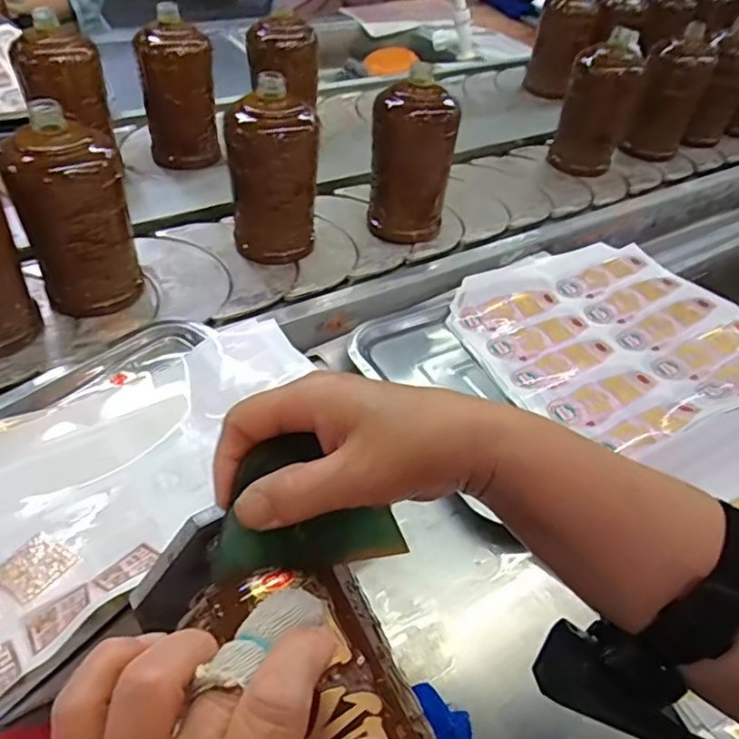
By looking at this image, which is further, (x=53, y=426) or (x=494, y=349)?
(x=494, y=349)

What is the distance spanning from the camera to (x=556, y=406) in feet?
1.788

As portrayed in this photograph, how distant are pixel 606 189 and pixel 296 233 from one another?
511 mm

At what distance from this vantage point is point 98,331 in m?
0.555

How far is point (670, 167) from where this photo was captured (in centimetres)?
102.4

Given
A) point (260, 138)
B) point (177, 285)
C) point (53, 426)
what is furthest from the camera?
point (177, 285)

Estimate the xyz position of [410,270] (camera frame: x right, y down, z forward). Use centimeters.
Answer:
(4.6, -11.0, 66.1)

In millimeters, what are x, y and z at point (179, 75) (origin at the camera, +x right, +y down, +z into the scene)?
(-234, -362, 730)

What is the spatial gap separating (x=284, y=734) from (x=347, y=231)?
1.988ft

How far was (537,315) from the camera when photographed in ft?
2.159

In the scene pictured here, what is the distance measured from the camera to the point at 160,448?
1.399ft

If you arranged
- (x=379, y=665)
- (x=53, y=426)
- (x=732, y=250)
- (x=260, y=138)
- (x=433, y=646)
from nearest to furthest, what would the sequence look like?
1. (x=379, y=665)
2. (x=433, y=646)
3. (x=53, y=426)
4. (x=260, y=138)
5. (x=732, y=250)

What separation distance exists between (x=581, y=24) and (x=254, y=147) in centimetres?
82.5

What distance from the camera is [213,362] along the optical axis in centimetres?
48.5

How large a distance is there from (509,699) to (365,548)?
17.7cm

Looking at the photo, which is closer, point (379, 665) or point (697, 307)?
point (379, 665)

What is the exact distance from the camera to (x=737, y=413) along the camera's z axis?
0.522 m

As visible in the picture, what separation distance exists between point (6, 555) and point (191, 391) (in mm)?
163

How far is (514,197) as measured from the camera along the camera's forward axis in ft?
2.715

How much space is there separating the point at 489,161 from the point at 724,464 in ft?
1.940

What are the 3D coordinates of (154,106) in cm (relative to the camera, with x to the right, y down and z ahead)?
(-27.4, -33.5, 75.6)

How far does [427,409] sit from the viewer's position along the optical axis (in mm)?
255

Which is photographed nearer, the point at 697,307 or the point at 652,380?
the point at 652,380
